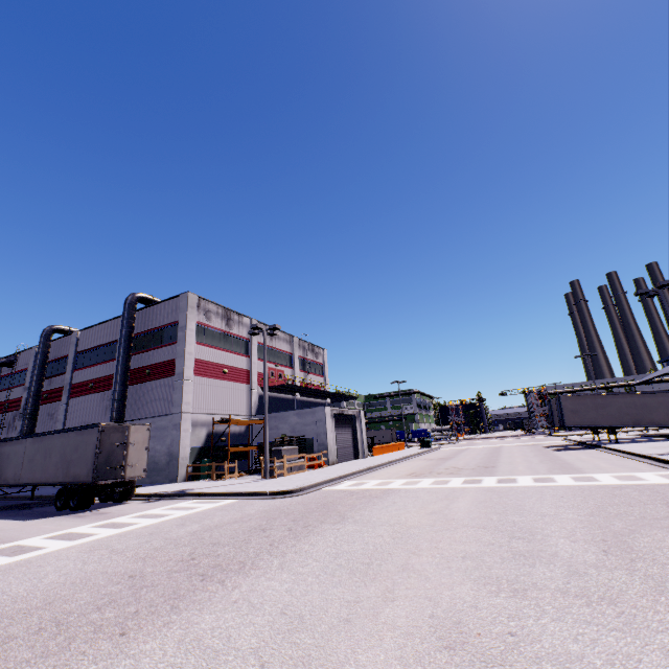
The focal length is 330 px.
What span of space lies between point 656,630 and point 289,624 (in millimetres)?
4209

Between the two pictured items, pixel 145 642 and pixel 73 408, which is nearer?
pixel 145 642

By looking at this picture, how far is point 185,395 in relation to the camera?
25.9m

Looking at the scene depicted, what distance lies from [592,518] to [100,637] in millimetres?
9842

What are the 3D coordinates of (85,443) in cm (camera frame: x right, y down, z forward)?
(-1258, 551, 1688)

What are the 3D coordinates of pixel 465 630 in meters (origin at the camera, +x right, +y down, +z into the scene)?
(1.54, 3.48, 3.93)

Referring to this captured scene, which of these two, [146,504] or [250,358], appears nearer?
[146,504]

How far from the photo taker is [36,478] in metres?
18.4

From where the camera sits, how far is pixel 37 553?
8.96 meters

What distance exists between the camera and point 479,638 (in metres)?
3.77

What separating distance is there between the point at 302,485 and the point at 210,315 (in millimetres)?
19249

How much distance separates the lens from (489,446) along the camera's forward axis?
136 feet

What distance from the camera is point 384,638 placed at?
3.91 metres

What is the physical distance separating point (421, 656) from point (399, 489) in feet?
38.1

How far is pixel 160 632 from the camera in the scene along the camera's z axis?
444cm

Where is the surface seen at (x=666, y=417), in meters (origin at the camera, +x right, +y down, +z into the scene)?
(25.94, 6.49, 26.14)

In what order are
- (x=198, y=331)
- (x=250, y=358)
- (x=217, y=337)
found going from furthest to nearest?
(x=250, y=358), (x=217, y=337), (x=198, y=331)

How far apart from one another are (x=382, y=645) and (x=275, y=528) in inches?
255

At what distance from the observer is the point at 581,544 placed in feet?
20.9

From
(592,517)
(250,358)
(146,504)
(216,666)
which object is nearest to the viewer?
(216,666)

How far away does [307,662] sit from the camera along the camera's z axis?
3600mm

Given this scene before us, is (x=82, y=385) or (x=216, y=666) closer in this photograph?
(x=216, y=666)

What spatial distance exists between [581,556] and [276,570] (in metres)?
5.43
